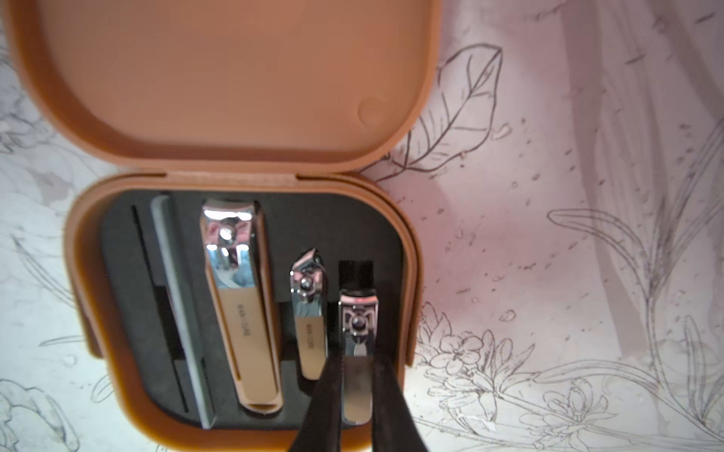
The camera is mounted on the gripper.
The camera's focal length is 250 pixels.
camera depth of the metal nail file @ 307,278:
8.4 cm
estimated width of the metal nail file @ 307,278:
1.1 cm
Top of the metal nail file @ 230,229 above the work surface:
1.9 cm
